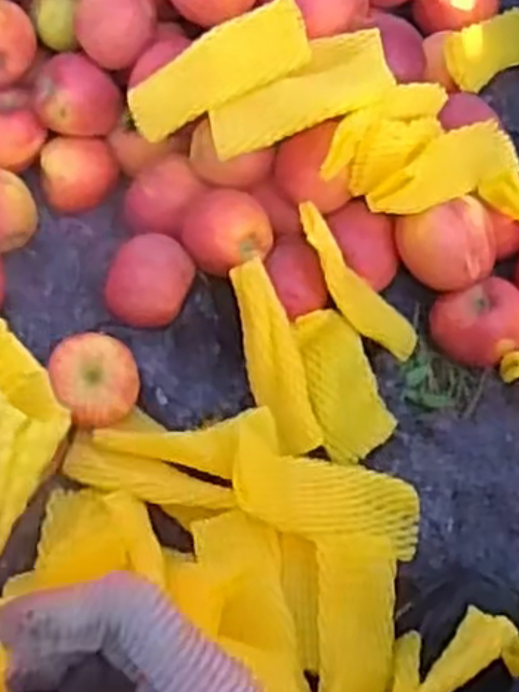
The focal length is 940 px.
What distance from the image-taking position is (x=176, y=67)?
0.80 meters

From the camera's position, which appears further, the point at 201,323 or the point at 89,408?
the point at 201,323

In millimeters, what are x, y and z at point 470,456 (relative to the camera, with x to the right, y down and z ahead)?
(181, 93, 829)

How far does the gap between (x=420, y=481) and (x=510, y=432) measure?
0.307ft

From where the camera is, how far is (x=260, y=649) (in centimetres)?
69.2

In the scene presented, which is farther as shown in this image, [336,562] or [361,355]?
[361,355]

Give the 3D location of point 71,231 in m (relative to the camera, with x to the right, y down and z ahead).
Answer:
(-0.186, -0.113, 0.924)

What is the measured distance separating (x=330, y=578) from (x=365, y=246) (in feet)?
0.98

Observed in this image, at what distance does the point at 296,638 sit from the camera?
72.9 centimetres

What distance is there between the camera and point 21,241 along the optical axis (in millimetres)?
896

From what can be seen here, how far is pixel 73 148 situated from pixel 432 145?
0.34 m

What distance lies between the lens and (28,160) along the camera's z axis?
91.0 centimetres

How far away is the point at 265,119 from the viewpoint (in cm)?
79.8

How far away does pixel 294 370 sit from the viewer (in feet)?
2.66

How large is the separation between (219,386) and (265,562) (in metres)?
0.18

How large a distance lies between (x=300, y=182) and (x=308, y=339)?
14.1cm

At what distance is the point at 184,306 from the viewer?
873 mm

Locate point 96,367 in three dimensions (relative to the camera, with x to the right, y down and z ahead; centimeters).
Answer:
(-13.8, 1.7, 80.5)

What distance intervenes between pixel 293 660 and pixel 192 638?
0.41m

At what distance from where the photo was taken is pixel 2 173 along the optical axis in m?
0.88
